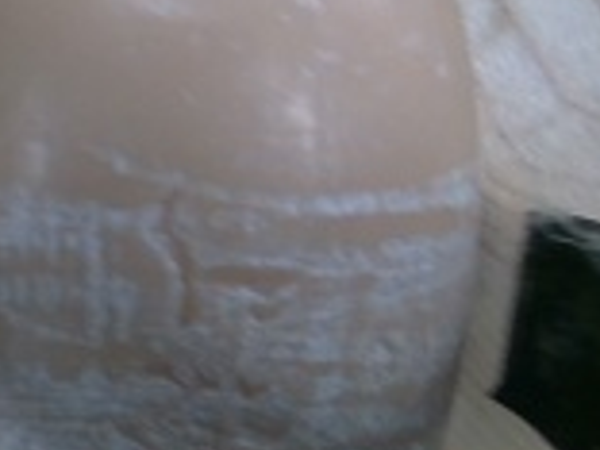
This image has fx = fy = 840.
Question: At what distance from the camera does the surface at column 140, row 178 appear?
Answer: About 7 centimeters.

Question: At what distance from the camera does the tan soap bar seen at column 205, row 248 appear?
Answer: About 7 centimeters.

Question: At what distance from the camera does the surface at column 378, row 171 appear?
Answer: About 7 centimeters.

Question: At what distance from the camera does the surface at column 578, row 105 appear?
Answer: About 11 centimeters.

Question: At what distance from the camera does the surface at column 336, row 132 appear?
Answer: About 7 centimeters.

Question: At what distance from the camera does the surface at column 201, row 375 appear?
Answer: About 7 centimeters.

